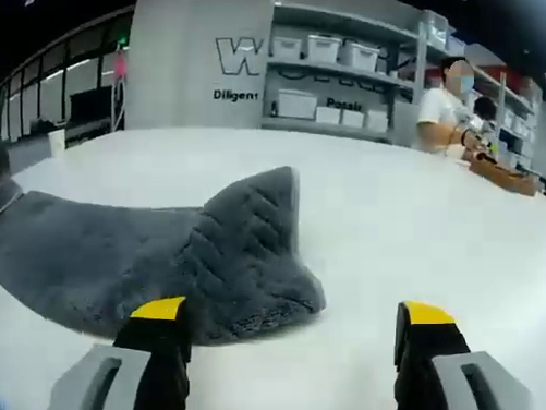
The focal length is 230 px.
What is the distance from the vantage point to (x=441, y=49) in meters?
1.54

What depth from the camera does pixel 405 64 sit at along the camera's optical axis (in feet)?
7.05

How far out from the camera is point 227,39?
81.69 inches

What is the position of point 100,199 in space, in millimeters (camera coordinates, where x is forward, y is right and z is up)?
(270, -254, 7)

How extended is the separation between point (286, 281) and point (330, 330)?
0.149ft

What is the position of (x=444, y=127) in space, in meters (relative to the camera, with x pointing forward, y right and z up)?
(0.904, 0.879, 0.401)

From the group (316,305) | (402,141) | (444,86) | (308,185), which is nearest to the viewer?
(316,305)

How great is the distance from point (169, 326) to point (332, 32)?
9.483ft

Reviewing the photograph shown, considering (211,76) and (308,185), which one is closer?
(308,185)

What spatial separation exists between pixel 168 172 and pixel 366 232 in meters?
0.34

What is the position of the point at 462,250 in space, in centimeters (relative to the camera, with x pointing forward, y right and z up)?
(20.9, 23.1, -5.8)

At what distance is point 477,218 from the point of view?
0.29 metres

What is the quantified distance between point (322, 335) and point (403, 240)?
16.2cm

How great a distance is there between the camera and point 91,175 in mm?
358

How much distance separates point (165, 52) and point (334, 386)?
2.85 m

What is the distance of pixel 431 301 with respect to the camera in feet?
0.48

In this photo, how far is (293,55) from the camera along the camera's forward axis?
5.906 feet

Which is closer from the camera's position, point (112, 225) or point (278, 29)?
point (112, 225)

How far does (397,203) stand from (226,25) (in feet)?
8.92

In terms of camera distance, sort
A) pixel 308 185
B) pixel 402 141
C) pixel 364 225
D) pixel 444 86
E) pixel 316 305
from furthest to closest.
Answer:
pixel 402 141
pixel 444 86
pixel 308 185
pixel 364 225
pixel 316 305

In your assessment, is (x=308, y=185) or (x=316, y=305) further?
(x=308, y=185)

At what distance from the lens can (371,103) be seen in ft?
7.89

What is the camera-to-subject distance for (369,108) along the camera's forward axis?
2431 millimetres
